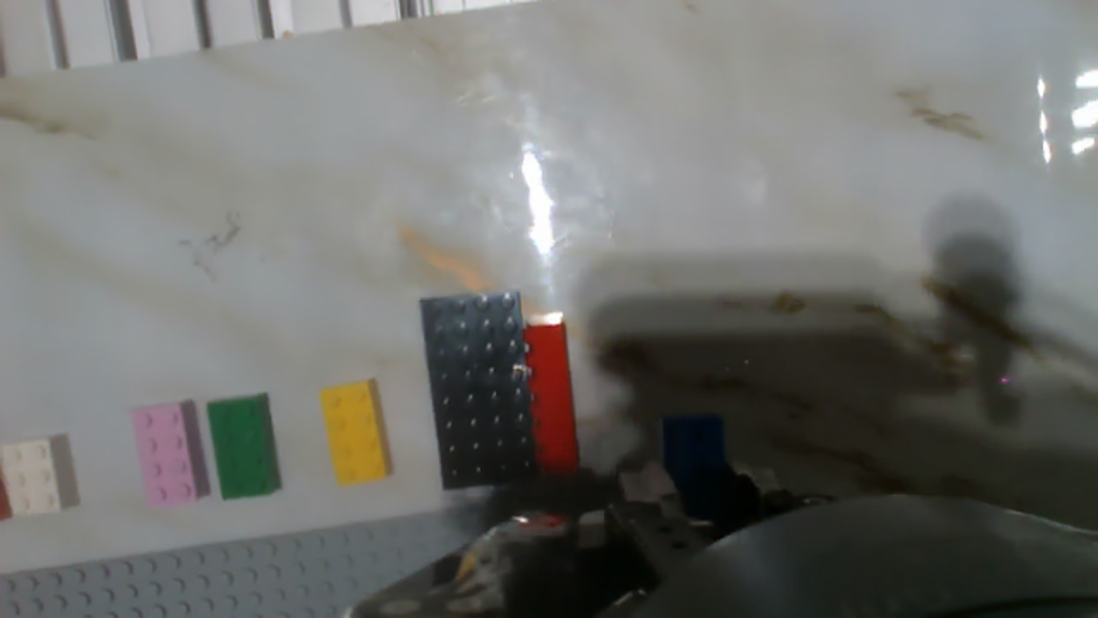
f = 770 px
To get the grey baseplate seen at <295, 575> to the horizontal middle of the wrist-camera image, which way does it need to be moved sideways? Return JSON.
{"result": "right"}
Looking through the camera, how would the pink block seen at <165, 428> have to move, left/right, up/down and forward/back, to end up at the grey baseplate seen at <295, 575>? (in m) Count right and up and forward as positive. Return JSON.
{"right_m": 0.038, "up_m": -0.050, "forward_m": 0.009}
